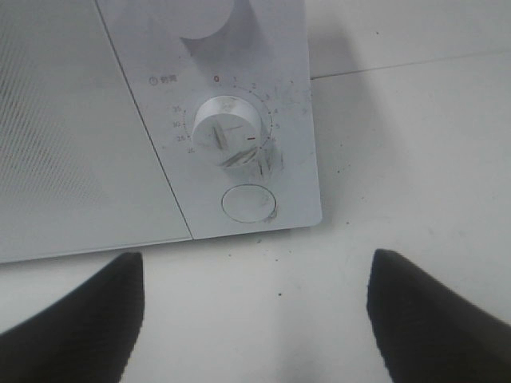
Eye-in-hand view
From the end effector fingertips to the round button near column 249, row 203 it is 141 mm.
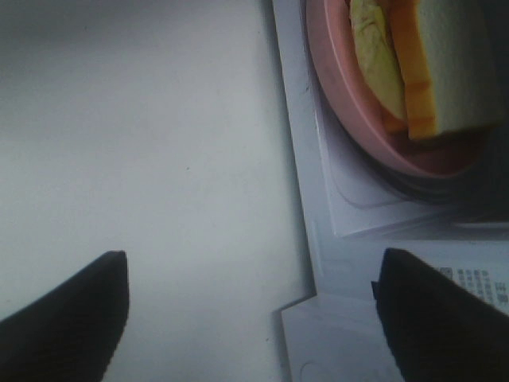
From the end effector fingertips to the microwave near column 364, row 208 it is 188 mm.
